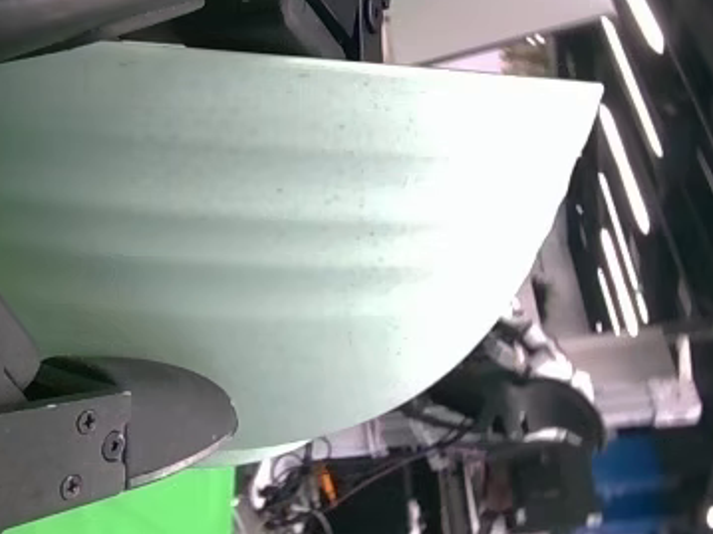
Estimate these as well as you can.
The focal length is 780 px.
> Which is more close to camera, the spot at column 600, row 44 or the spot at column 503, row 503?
The spot at column 503, row 503.
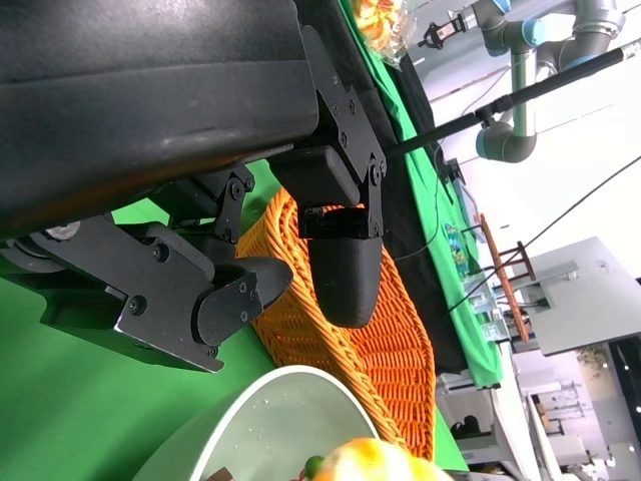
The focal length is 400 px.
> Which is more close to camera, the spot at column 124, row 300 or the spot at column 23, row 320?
The spot at column 124, row 300.
